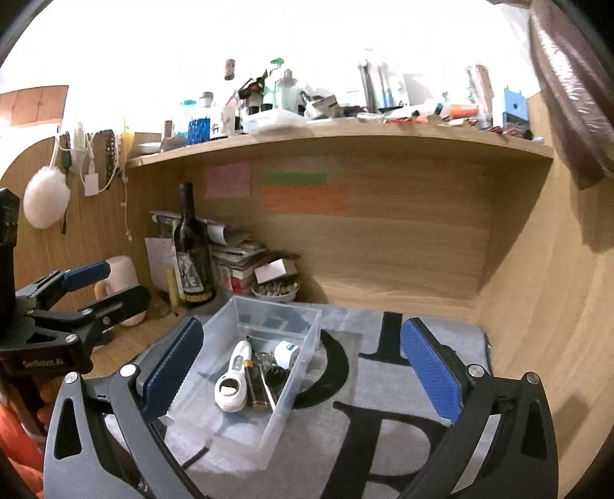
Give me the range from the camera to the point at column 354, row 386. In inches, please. 12.0 in
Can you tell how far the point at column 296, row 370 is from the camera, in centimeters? 26.2 cm
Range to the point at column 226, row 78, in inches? 12.4 in
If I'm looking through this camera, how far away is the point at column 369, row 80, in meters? 0.344 m
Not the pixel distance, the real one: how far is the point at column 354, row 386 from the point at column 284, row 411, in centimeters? 12.6 cm
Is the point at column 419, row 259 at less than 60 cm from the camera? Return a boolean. True
